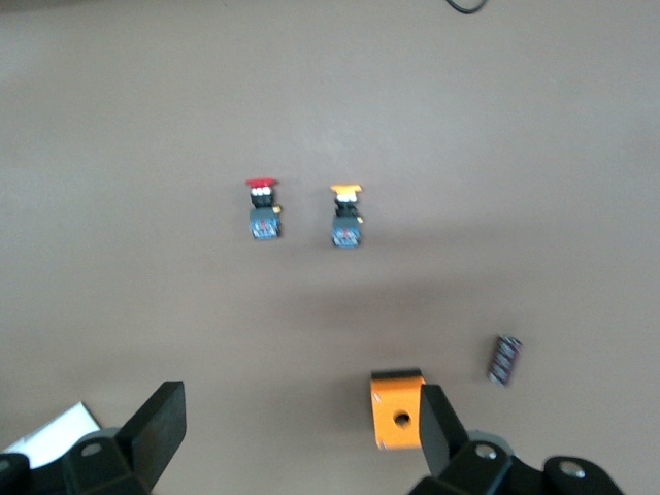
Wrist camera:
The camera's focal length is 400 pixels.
### What's the distance from my viewpoint to the surface at 581,100? Give it in cm. Roughly is fine.
About 49 centimetres.

### Camera distance of the surface at 159,452? Give it in cm. Roughly is fine.
About 13 centimetres.

### How much further from the lens than the surface at 644,140 is the surface at 26,321? Give it in cm. Roughly is fine.
About 11 centimetres.

